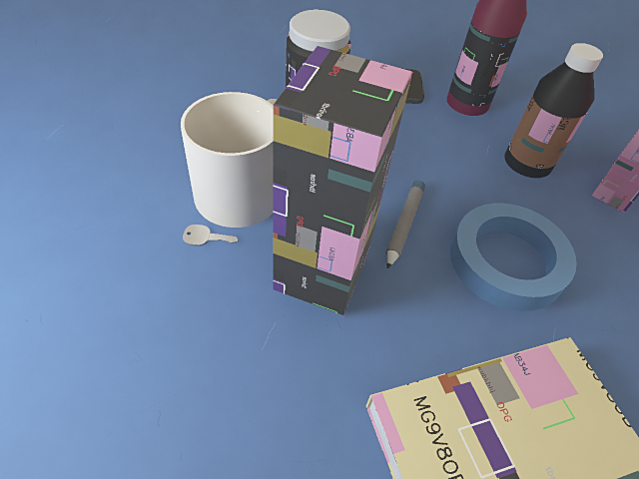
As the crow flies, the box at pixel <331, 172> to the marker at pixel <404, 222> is 196mm.
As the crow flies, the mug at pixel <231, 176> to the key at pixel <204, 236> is 75mm.
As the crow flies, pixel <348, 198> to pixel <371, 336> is 152mm.
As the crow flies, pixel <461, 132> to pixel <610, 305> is 262mm.
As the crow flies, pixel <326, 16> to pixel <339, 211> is 296mm.
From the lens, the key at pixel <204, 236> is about 479mm away.
